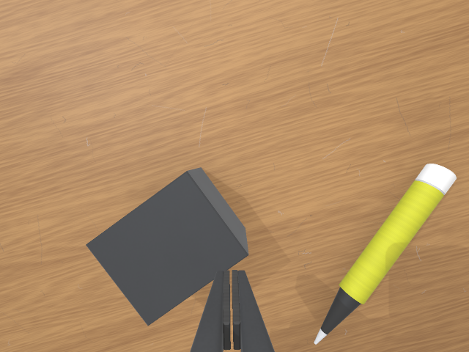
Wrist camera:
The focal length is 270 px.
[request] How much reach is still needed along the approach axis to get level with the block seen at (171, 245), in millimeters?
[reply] I'd say 27 millimeters.
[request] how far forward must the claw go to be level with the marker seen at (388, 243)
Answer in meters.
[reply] Around 0.055 meters forward.
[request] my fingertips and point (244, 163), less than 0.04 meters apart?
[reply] no
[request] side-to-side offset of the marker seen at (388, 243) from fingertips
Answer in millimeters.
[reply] Looks like 93 millimeters to the right.
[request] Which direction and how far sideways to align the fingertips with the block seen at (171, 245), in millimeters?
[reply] 27 millimeters to the left or so.
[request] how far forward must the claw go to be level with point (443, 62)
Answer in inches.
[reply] Approximately 3.7 inches.
